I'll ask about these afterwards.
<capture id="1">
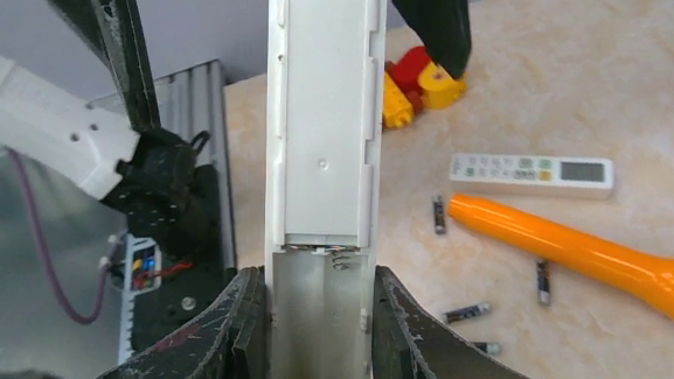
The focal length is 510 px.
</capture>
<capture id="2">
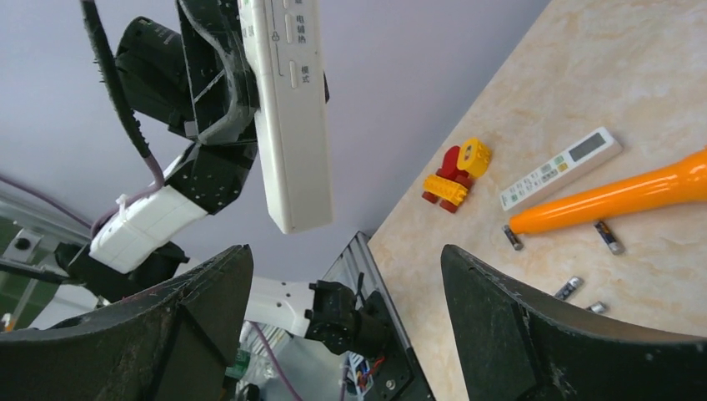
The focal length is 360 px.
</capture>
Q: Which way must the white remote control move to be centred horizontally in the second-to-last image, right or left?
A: left
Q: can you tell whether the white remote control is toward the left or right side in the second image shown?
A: right
